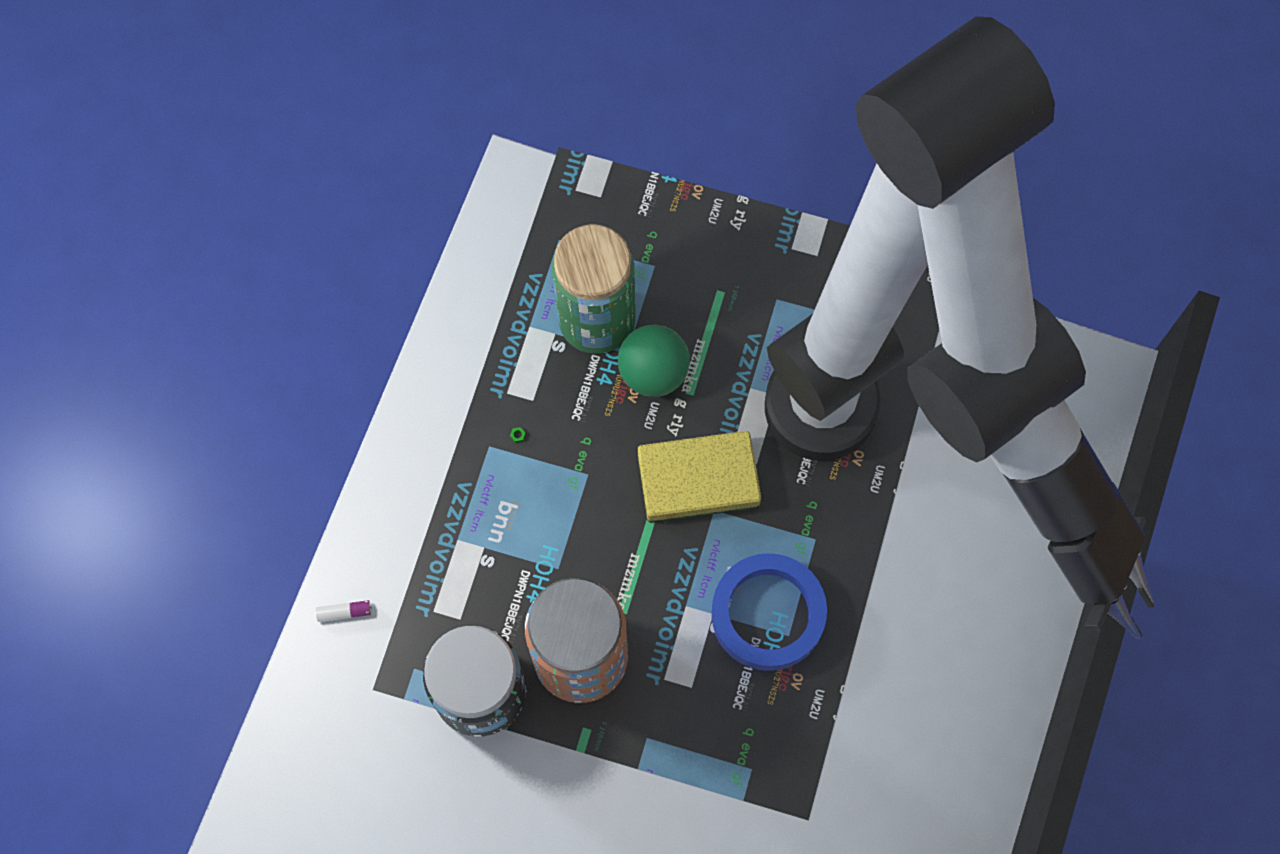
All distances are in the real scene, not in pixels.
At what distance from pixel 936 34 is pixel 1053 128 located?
225mm

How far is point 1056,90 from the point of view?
275.5cm

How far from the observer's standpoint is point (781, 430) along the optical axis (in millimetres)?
1771

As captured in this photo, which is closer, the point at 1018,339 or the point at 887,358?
the point at 1018,339

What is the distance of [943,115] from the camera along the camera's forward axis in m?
1.116

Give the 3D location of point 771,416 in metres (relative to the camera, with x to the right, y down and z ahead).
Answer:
(0.125, -0.010, 1.777)

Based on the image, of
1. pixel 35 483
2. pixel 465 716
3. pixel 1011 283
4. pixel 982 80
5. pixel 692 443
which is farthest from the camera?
pixel 35 483

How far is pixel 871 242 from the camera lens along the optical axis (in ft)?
4.357

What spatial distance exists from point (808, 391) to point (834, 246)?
272 mm

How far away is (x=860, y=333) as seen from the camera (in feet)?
4.931

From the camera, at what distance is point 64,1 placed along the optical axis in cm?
280.9

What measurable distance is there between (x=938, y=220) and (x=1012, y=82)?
10.3cm

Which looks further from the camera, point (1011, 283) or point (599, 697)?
point (599, 697)

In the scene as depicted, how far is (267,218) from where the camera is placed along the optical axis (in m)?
2.698

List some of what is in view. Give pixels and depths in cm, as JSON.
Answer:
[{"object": "ball", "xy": [653, 360], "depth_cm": 175.7}, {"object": "battery", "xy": [343, 611], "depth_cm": 174.0}]

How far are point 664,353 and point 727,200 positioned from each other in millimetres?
210

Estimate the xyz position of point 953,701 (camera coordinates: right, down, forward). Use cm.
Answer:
(28.9, 25.3, 172.5)

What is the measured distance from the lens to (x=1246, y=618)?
2.511m
